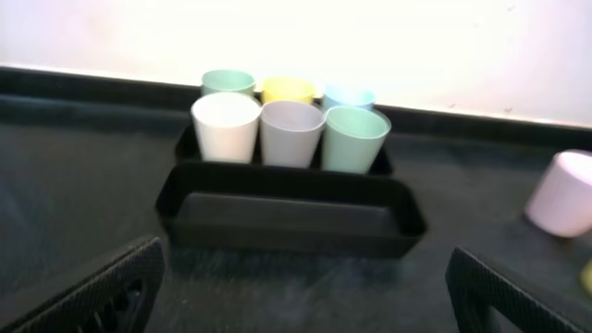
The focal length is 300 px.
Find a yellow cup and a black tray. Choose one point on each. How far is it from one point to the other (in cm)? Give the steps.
Yellow cup: pixel (282, 88), depth ≈ 43.7 cm
Black tray: pixel (257, 208), depth ≈ 34.4 cm
Gap across the image ≈ 16.4 cm
Depth gap = 43.7 - 34.4 = 9.3 cm
Total distance = sqrt(gap across the image^2 + depth gap^2) = sqrt(16.4^2 + 9.3^2) = 18.9 cm
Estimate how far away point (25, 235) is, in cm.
28.3
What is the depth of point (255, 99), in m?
0.470
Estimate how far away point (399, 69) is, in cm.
45.9
